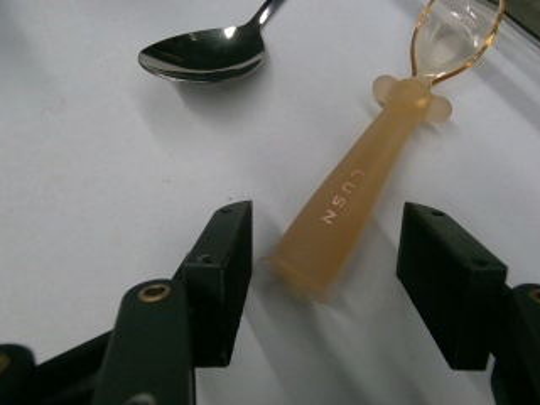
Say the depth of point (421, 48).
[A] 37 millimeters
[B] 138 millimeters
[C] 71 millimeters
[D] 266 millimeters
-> B
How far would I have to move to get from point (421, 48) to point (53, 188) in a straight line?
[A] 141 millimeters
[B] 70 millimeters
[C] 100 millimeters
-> A
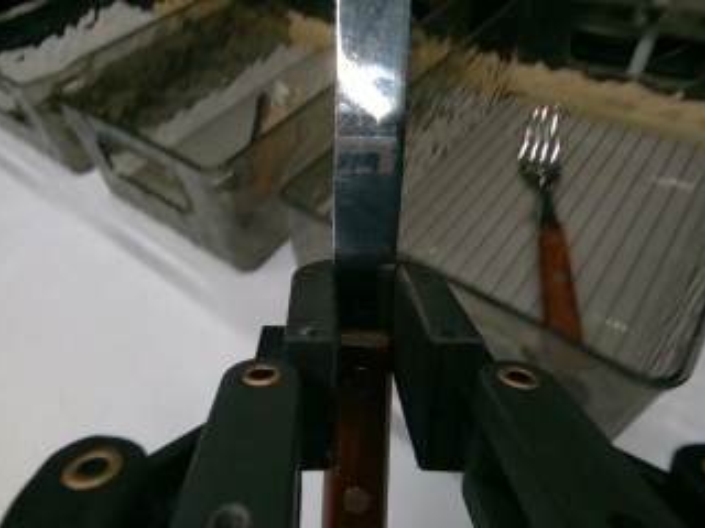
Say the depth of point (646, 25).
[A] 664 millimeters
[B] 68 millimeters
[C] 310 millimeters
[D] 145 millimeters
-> C
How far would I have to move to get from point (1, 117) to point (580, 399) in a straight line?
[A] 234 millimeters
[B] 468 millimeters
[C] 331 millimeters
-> B
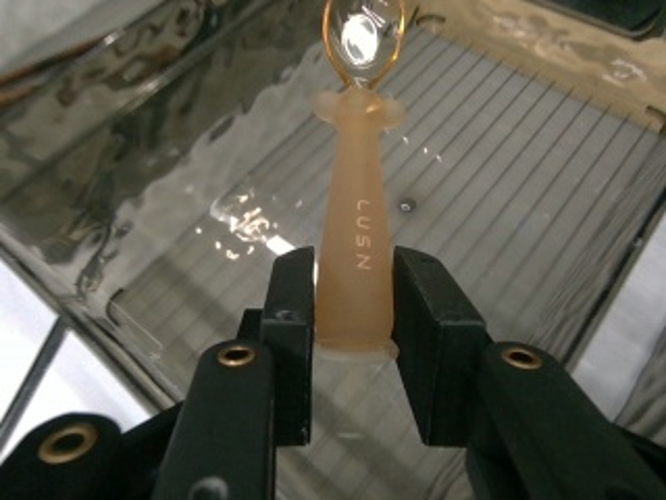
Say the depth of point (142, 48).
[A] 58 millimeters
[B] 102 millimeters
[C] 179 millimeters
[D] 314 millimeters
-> C
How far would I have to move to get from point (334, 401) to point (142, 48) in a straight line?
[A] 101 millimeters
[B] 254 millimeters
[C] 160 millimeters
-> C
